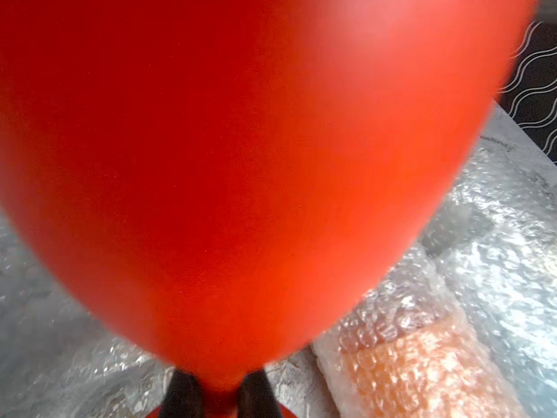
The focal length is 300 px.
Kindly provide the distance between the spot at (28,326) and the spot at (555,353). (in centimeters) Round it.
30 cm

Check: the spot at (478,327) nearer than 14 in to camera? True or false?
True

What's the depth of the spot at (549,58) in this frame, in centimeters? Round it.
60 cm

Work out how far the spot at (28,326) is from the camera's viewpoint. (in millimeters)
152 mm

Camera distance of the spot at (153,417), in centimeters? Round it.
10 cm

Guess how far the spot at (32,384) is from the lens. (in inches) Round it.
6 in

